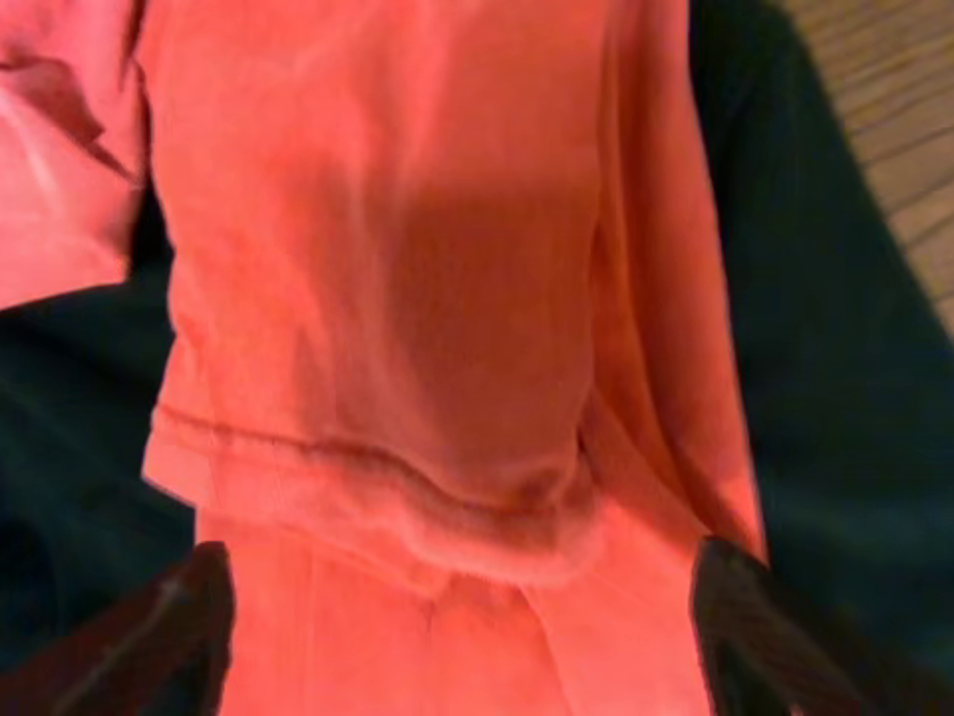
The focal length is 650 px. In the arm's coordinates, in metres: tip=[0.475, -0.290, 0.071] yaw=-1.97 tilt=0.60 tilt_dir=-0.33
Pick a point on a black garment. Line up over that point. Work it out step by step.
Black garment: pixel (893, 458)
Where the gripper would land: (465, 559)
Error right in the picture ≈ 0.105 m
Error up in the picture ≈ 0.021 m
Picture right, in the arm's axes = (cos(yaw), sin(yaw)) = (cos(-1.97), sin(-1.97)) = (-0.389, -0.921)
Picture up, in the arm's axes = (-sin(yaw), cos(yaw)) = (0.921, -0.389)
Move = error right · picture right + error up · picture up = 0.105 · (-0.389, -0.921) + 0.021 · (0.921, -0.389) = (-0.022, -0.105) m
Target = tip + move = (0.475, -0.290) + (-0.022, -0.105) = (0.453, -0.395) m
Distance to move = √((-0.022)² + (-0.105)²) = 0.107 m
Lined up before the move (within 0.02 m)? 0.107 ≥ 0.02, so no
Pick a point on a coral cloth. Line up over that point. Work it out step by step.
Coral cloth: pixel (448, 440)
Where the gripper would land: (465, 559)
Error right in the picture ≈ -0.003 m
Error up in the picture ≈ 0.024 m
Picture right, in the arm's axes = (cos(yaw), sin(yaw)) = (cos(-1.97), sin(-1.97)) = (-0.389, -0.921)
Picture up, in the arm's axes = (-sin(yaw), cos(yaw)) = (0.921, -0.389)
Move = error right · picture right + error up · picture up = -0.003 · (-0.389, -0.921) + 0.024 · (0.921, -0.389) = (0.023, -0.007) m
Target = tip + move = (0.475, -0.290) + (0.023, -0.007) = (0.498, -0.297) m
Distance to move = √(0.023² + (-0.007)²) = 0.024 m
Lined up before the move (within 0.02 m)? 0.024 ≥ 0.02, so no
